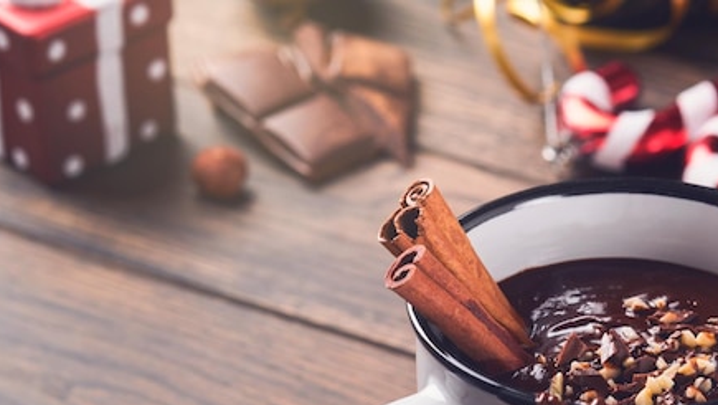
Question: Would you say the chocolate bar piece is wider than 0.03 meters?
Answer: yes

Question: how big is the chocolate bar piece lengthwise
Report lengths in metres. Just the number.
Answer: 0.065

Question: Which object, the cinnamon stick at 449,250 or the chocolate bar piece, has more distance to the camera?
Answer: chocolate bar piece

